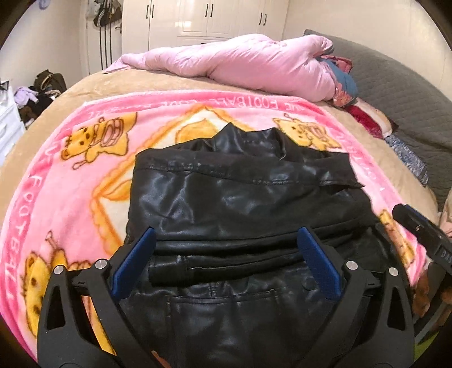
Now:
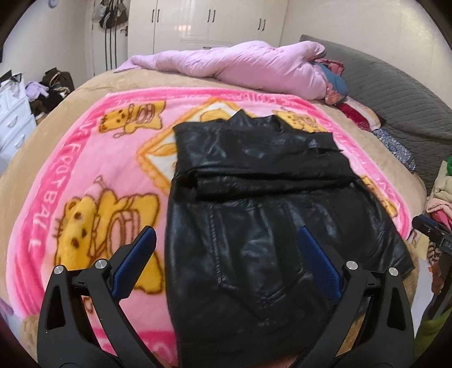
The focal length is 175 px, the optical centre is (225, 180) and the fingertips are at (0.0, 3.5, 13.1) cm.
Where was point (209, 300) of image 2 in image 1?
out of view
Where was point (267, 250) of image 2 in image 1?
[242, 355]
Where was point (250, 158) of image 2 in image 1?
[232, 217]
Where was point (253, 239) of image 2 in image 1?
[225, 341]
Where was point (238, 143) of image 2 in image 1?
[217, 187]
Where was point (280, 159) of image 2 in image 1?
[279, 210]
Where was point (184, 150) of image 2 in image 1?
[137, 203]
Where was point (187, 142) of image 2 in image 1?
[143, 191]
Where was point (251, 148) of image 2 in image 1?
[235, 195]
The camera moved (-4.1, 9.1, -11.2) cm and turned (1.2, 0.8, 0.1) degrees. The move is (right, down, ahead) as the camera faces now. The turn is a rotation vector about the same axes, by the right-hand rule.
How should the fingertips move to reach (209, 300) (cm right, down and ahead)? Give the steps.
In image 1: out of view, so can't triangulate
Depth by eye ≈ 16.2 cm
Right of the camera ≈ -1.8 cm
Down from the camera ≈ 13.6 cm
From the fingertips = (right, down, depth) - fingertips = (-1.8, 13.6, 16.2) - (0.0, 3.5, 13.1) = (-1.8, 10.1, 3.1) cm
Between the fingers? no
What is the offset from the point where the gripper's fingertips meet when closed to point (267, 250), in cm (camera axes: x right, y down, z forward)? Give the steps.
In image 1: (242, 355)
Lens distortion: too large to triangulate
Depth by eye ≈ 21.5 cm
Right of the camera ≈ 5.6 cm
Down from the camera ≈ 9.3 cm
From the fingertips = (right, down, depth) - fingertips = (5.6, 9.3, 21.5) - (0.0, 3.5, 13.1) = (5.6, 5.8, 8.4) cm
Between the fingers? no
